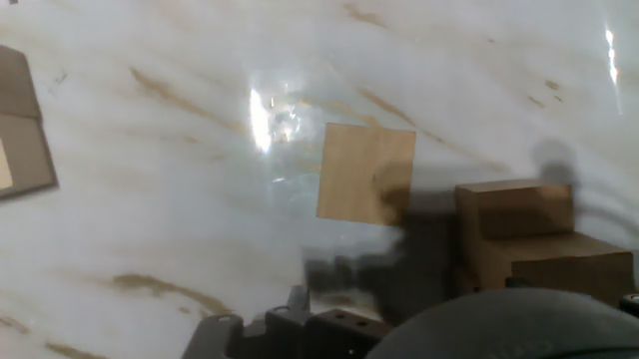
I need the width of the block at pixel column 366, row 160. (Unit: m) 0.056m.
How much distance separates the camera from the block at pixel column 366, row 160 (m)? 0.283m.
